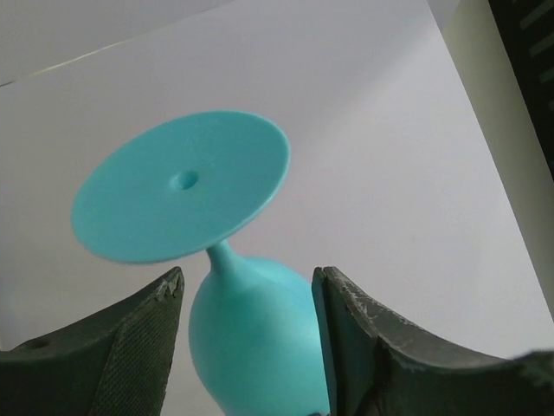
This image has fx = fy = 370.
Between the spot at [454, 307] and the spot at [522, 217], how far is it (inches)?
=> The distance of the spot at [522, 217] from the spot at [454, 307] is about 65.1 inches.
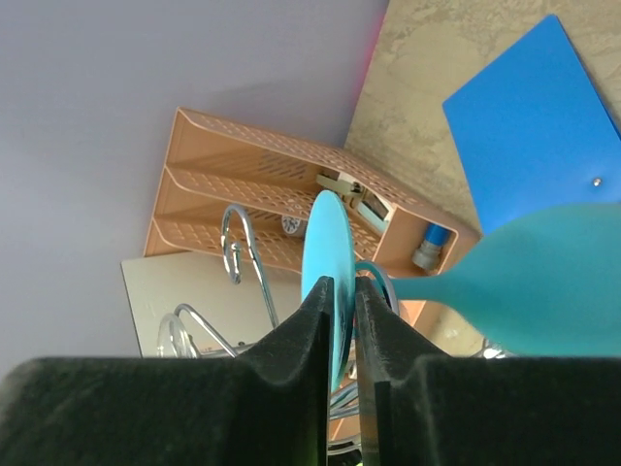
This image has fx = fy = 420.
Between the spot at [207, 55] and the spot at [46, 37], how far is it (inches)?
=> The distance of the spot at [46, 37] from the spot at [207, 55] is about 7.2 inches.
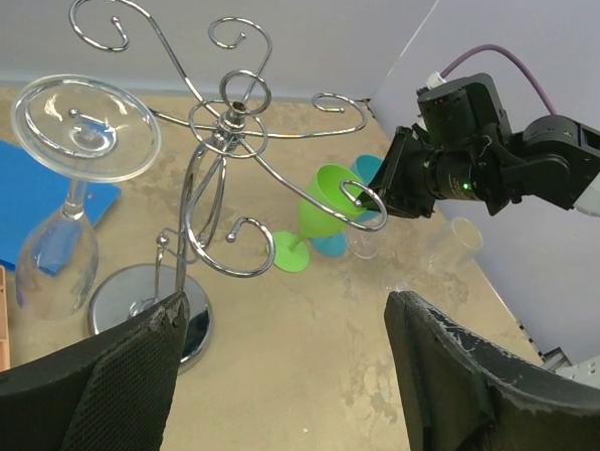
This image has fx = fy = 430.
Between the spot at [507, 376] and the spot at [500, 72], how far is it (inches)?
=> The distance of the spot at [500, 72] from the spot at [507, 376] is about 36.5 inches.
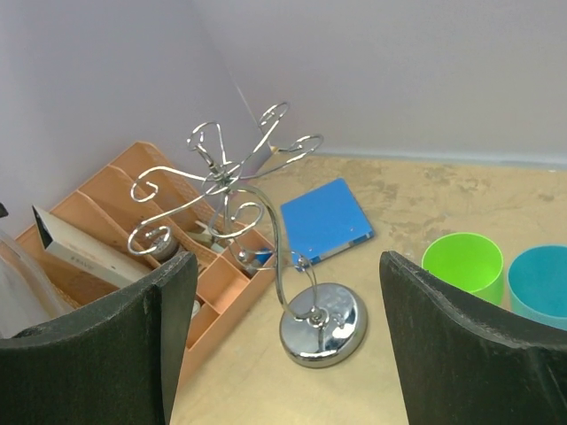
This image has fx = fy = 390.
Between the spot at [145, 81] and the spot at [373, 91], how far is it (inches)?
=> The distance of the spot at [373, 91] from the spot at [145, 81] is about 19.7 inches.
